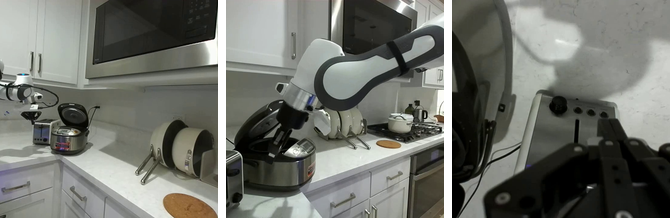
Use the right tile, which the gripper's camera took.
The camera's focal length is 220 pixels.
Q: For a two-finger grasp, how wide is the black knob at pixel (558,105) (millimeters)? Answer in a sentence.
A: To grasp the black knob at pixel (558,105), the gripper must open about 29 millimeters.
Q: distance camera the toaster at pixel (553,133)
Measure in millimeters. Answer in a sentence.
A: Relative to the camera, the toaster at pixel (553,133) sits at a depth of 329 millimeters.
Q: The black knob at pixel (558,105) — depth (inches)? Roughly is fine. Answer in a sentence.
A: The black knob at pixel (558,105) sits 14 inches from the camera.
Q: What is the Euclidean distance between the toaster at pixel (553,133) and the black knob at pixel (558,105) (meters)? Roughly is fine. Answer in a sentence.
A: The distance separating the toaster at pixel (553,133) and the black knob at pixel (558,105) is roughly 0.05 meters.
